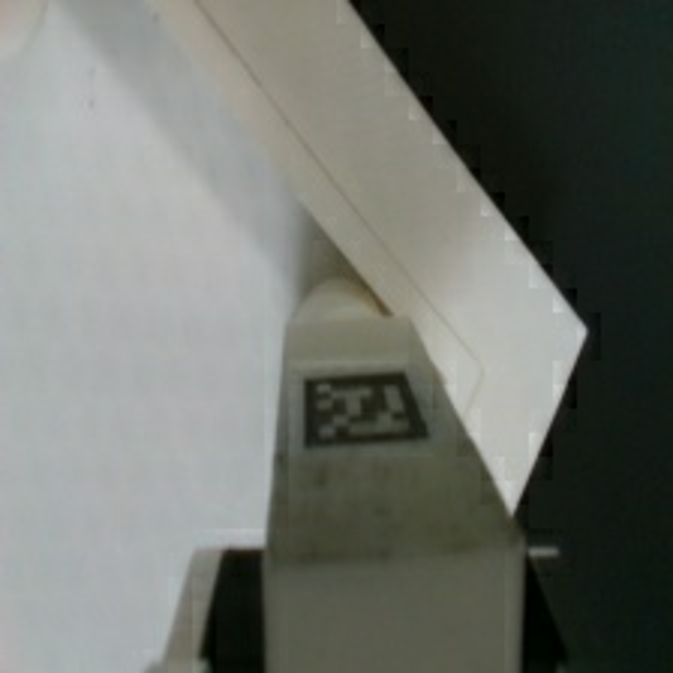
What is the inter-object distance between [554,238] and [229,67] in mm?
103

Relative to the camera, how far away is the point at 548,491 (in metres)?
0.160

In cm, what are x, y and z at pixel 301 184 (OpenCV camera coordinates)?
(-1.0, -2.0, 11.4)

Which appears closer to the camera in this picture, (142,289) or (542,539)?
(142,289)

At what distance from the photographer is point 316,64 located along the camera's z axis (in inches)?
4.32

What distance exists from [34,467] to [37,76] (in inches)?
2.45

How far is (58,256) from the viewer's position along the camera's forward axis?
0.445ft

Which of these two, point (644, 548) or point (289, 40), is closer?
point (289, 40)

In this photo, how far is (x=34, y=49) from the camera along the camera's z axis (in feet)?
0.421

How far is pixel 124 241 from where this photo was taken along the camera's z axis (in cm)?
13.7

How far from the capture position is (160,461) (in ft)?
0.480

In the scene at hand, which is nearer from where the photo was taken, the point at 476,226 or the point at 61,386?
the point at 476,226

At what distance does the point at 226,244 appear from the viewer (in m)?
0.140

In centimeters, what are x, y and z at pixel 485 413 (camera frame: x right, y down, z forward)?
(3.8, 1.2, 12.5)

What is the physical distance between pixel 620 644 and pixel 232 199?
15.9 centimetres

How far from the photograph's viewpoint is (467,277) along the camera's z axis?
12.0cm

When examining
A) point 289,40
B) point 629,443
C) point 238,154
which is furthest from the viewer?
point 629,443

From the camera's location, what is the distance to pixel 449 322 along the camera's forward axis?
0.396 feet

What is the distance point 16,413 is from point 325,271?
0.091 meters

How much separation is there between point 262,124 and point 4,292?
0.082 meters

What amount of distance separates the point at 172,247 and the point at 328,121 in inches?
2.18

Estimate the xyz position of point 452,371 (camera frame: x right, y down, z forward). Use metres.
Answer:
(0.029, 0.006, 0.122)

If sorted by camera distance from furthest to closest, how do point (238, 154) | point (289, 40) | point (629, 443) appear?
point (629, 443), point (238, 154), point (289, 40)
